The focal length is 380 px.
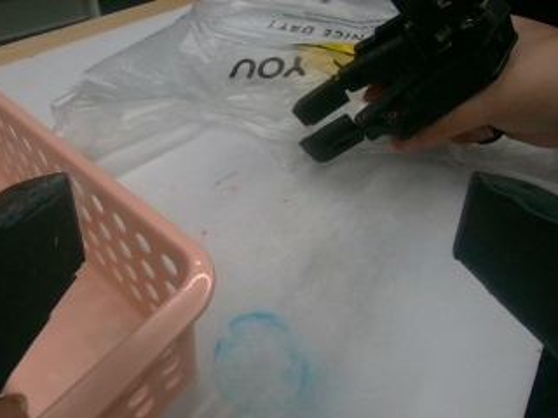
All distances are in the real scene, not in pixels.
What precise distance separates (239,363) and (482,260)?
131mm

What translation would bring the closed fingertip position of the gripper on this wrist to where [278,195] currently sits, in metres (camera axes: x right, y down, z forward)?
(0.003, -0.004, 0.155)

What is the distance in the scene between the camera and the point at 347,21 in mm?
464

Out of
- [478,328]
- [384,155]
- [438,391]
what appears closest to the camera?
[438,391]

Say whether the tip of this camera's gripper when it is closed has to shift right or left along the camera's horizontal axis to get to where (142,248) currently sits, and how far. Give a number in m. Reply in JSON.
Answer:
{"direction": "left", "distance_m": 0.049}

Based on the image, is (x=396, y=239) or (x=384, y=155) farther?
(x=384, y=155)

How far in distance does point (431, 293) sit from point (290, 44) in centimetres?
31.5

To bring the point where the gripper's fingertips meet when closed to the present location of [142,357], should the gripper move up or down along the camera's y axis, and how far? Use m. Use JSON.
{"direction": "down", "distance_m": 0.043}

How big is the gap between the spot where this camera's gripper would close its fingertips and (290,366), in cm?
10.8

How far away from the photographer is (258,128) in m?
0.316

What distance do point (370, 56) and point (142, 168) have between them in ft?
0.589

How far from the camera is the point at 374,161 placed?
11.77 inches

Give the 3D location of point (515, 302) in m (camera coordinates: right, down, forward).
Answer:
(0.045, 0.018, 0.076)

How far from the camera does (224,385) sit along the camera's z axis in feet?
0.561

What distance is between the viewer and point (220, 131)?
31.0 cm

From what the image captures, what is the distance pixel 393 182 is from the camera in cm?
28.3

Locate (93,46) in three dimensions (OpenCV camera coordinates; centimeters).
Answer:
(-21.0, -18.4, 41.0)

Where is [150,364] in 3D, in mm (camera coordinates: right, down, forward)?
(-33, 40, 95)

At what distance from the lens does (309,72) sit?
0.369 meters

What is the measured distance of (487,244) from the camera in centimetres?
8.0

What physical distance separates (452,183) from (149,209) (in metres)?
0.233

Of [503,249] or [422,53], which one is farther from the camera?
[422,53]

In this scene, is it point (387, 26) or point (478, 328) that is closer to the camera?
point (478, 328)

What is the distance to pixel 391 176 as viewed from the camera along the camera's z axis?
0.941ft

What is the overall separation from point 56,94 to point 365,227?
0.297m

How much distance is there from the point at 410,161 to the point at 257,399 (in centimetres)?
21.4

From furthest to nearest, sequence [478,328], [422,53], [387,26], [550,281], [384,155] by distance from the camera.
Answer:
[384,155] > [387,26] > [422,53] > [478,328] > [550,281]
